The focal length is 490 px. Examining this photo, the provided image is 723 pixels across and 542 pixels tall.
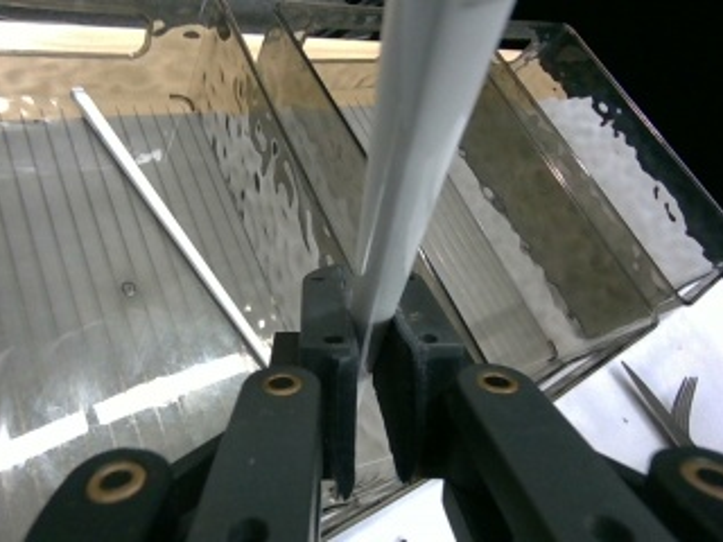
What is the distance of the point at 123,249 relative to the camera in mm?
241

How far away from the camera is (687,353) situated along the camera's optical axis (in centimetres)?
45.7

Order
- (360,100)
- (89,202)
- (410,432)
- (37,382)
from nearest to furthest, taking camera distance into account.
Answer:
(410,432)
(37,382)
(89,202)
(360,100)

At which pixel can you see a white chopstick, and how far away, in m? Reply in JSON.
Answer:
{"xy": [421, 145], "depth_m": 0.054}

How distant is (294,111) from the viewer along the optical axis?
0.940ft

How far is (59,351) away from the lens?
0.674 ft

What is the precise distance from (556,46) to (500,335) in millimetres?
314

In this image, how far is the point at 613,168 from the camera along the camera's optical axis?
490mm

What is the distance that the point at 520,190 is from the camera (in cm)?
35.9

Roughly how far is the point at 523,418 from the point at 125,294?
0.706 ft

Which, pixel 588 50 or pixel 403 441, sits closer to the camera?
pixel 403 441

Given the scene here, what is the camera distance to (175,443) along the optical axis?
0.213 meters

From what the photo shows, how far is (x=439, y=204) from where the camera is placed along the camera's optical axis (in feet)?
1.250

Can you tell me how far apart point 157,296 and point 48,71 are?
0.454 feet

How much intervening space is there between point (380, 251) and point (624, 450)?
365 millimetres

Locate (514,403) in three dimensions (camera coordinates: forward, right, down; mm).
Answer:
(68, 20, 18)

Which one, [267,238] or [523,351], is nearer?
[267,238]

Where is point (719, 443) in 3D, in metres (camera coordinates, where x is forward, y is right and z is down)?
(0.418, 0.286, 0.139)
